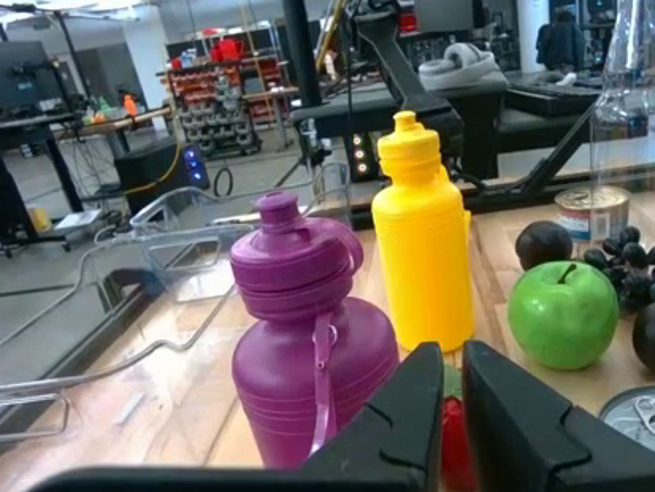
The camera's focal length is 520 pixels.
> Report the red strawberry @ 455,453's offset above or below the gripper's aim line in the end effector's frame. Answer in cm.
It's 14 centimetres down in the gripper's frame.
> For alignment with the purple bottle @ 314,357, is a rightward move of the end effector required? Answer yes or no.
No
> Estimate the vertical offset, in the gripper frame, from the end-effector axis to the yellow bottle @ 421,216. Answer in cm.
Move the gripper 4 centimetres down.
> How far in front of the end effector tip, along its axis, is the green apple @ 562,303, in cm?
Approximately 23 centimetres.
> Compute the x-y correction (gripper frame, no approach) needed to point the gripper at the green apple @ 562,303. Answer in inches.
The sideways and vertical offset from the gripper's axis to the green apple @ 562,303 is 4 inches right and 4 inches down.
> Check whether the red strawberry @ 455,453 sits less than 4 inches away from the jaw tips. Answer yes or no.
No
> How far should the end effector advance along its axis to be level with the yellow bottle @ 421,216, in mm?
Close to 275 millimetres.
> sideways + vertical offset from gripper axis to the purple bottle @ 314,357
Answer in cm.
The gripper should go 5 centimetres left and 4 centimetres down.
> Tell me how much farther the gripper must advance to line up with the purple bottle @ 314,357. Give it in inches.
Around 3 inches to go.
